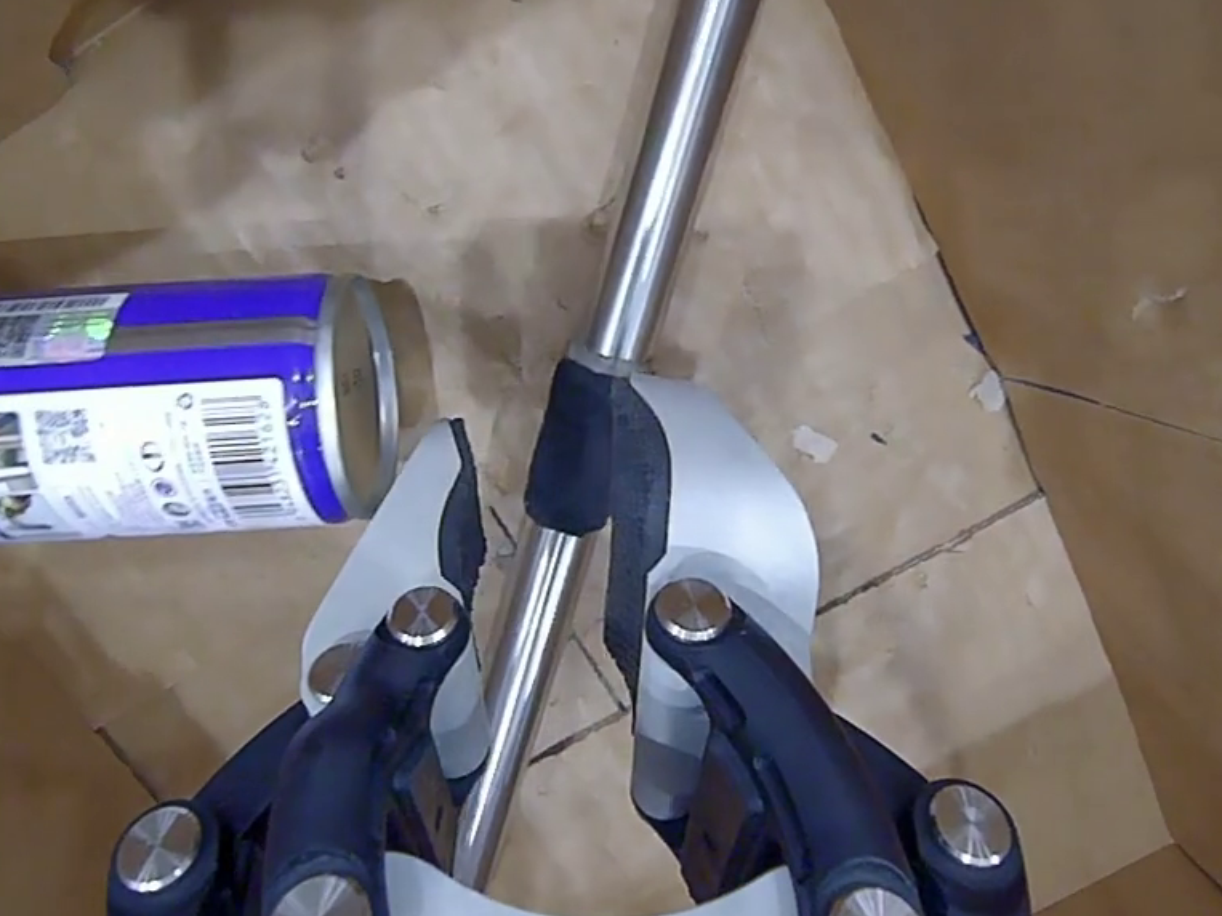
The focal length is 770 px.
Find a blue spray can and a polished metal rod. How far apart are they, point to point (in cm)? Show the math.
Blue spray can: pixel (82, 415), depth ≈ 11.8 cm
Polished metal rod: pixel (671, 136), depth ≈ 14.4 cm
Offset across the image ≈ 10.6 cm
Depth offset = 14.4 - 11.8 = 2.6 cm
Total distance = √(offset across the image² + depth offset²) = √(10.6² + 2.6²) = 10.9 cm
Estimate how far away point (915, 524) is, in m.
0.179
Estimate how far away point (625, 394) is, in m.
0.112
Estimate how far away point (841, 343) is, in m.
0.168
